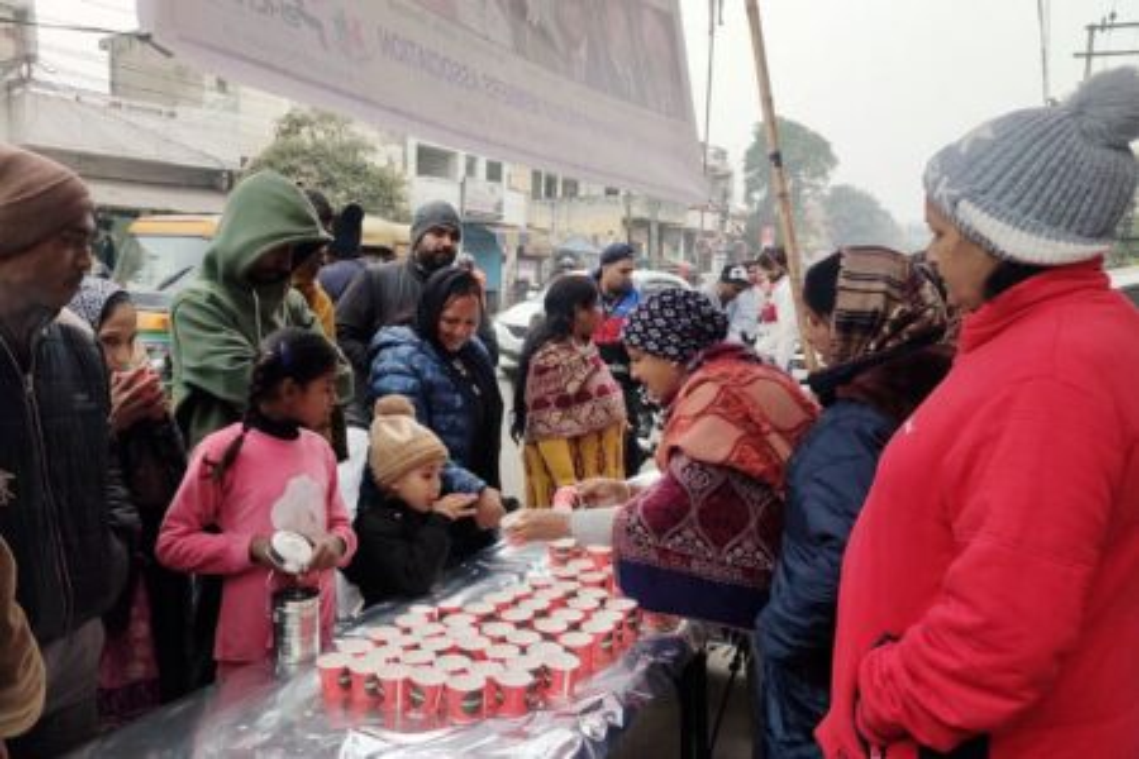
<question>Grasp planning: width of the stainless steel container (metres)?</question>
<answer>Roughly 0.09 m.</answer>
<question>Can I get the width of the woman in blue puffer jacket located at (446,395) (metres)?</question>
<answer>The woman in blue puffer jacket located at (446,395): about 0.37 m.</answer>
<question>Which would the camera see as farther away: the stainless steel container or the woman in blue puffer jacket located at (446,395)?</question>
<answer>The woman in blue puffer jacket.</answer>
